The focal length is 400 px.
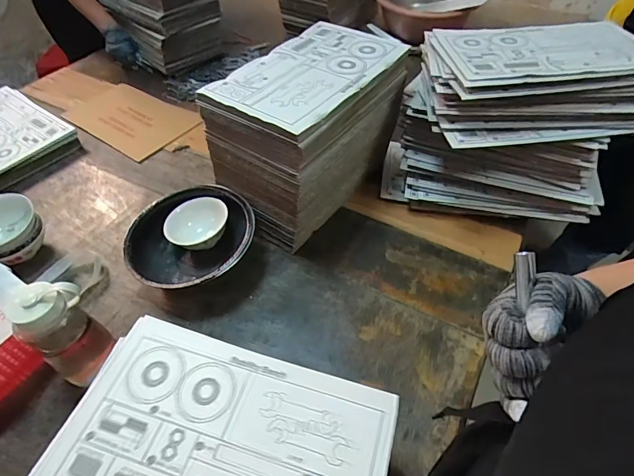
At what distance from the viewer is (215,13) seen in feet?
4.449

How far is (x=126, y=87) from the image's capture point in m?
1.280

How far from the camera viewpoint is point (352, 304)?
76.4 centimetres

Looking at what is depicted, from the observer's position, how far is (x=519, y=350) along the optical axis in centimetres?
31.2

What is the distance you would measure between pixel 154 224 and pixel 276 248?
0.259 metres

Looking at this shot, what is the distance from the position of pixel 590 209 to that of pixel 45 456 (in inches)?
38.93

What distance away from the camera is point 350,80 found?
28.74 inches

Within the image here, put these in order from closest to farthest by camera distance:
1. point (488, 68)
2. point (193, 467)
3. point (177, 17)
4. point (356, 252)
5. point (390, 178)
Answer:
point (193, 467) < point (488, 68) < point (356, 252) < point (390, 178) < point (177, 17)

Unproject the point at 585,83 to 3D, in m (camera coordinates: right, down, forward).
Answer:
(0.481, -0.276, 0.713)

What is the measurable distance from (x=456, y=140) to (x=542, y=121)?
0.547 ft

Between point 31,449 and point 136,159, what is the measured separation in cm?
70.1

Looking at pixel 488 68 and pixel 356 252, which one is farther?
pixel 356 252

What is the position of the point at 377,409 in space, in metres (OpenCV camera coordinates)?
(0.075, 0.212, 0.493)

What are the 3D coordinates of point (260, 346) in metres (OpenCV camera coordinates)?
(-0.101, 0.194, 0.713)

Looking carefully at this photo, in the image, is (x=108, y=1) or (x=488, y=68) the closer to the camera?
(x=488, y=68)

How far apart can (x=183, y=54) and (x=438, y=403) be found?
134.6cm

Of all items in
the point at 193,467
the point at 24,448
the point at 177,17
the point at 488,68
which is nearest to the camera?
the point at 193,467

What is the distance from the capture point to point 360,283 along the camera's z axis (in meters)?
0.794

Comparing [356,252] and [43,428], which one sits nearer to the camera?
[43,428]

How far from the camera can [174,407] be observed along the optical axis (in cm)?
49.8

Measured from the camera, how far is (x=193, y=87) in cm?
132.4

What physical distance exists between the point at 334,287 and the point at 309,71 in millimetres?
417

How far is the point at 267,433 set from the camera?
478mm
